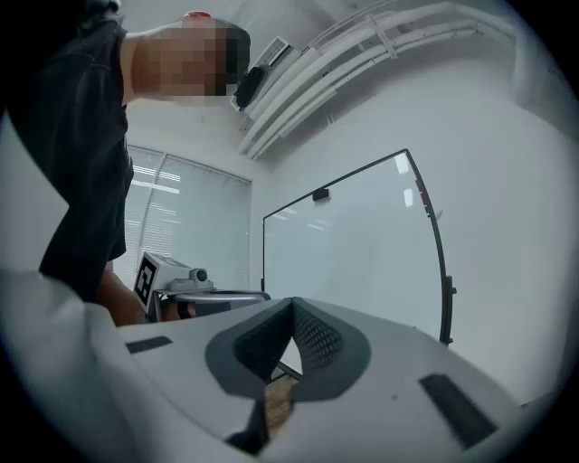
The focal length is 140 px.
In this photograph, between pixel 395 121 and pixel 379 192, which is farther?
pixel 395 121

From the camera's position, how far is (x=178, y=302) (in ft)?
0.407

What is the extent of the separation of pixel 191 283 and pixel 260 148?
1940 millimetres

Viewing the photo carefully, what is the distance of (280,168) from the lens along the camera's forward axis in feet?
6.070

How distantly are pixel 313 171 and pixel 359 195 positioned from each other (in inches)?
33.17

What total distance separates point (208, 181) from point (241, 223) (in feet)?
2.038

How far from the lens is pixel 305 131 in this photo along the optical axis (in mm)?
1578

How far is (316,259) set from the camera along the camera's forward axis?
2.610 ft

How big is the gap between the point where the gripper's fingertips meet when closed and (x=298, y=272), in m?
0.815

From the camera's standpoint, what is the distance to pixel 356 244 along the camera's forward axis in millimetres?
628

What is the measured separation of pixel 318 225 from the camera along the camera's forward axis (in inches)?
32.14

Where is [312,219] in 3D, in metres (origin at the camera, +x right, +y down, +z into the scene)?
(0.139, -0.073, 0.864)

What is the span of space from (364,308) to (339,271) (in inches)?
8.58

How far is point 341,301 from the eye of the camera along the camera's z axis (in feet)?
2.077

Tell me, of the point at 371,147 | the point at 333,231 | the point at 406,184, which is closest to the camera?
the point at 406,184

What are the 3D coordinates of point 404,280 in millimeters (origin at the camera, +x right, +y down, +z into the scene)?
(463, 204, 442)

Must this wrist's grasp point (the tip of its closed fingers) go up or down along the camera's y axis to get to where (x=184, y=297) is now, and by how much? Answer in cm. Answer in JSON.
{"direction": "down", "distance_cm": 2.3}

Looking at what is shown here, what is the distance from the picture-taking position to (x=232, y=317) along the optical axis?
65mm

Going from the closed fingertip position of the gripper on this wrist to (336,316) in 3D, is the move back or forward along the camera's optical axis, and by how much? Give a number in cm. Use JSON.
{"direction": "back", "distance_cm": 3.4}

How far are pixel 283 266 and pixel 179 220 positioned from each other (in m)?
1.101

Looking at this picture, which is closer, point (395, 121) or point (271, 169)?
point (395, 121)

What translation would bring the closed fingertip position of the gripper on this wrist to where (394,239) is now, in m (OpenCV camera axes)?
(0.450, -0.017, 0.393)

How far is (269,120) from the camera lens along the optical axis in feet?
4.522

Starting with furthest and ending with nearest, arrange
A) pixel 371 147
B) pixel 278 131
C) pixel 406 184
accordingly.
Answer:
pixel 278 131 > pixel 371 147 > pixel 406 184

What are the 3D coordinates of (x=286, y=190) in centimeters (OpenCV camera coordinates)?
(-5.5, -50.0, 164.7)

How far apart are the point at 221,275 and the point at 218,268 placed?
8.0cm

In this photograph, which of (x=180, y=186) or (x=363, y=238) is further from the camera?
(x=180, y=186)
